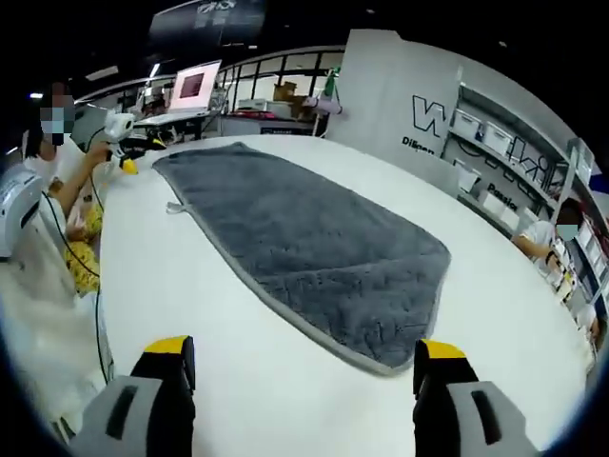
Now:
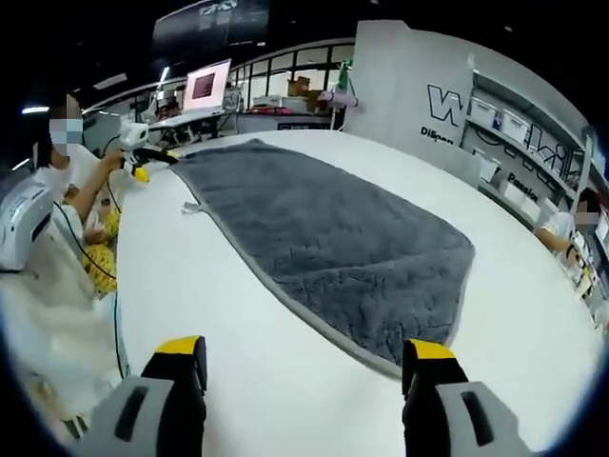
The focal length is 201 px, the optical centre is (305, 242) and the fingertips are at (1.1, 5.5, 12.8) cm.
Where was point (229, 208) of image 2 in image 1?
[212, 209]
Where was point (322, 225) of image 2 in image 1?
[302, 228]
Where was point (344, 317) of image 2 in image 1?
[324, 316]
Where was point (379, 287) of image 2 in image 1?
[356, 288]
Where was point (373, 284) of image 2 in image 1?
[351, 285]
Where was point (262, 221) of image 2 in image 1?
[244, 223]
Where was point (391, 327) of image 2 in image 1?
[369, 326]
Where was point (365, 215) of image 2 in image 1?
[345, 221]
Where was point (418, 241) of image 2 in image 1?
[395, 246]
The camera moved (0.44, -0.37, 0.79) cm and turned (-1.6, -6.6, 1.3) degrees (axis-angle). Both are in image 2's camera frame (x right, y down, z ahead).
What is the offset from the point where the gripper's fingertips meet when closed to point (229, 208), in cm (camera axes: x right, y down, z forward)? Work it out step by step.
Match in image 1: (212, 209)
Lens distortion: small
Corrected for the turn = (212, 209) rotated by (1.6, 6.6, -1.3) degrees = (238, 207)
Disparity in x = 238 - 229 = 9 px, too small to triangulate
Depth by eye: about 28.9 cm
Right of the camera: about -11.6 cm
Down from the camera: about -5.4 cm
From the fingertips = (right, down, depth) - fingertips = (-11.6, -5.4, 28.9) - (1.1, 5.5, 12.8) = (-12.7, -10.9, 16.1) cm
Is that point where the fingertips would close? no
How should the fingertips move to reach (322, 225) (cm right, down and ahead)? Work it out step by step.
Match in image 1: (302, 228)
Lens distortion: small
Corrected for the turn = (302, 228) rotated by (1.6, 6.6, -1.3) degrees = (325, 222)
Disparity in x = 325 - 322 = 3 px, too small to triangulate
Depth by eye: about 26.7 cm
Right of the camera: about 2.2 cm
Down from the camera: about -2.4 cm
From the fingertips = (right, down, depth) - fingertips = (2.2, -2.4, 26.7) - (1.1, 5.5, 12.8) = (1.1, -7.9, 13.9) cm
Is that point where the fingertips would close? no
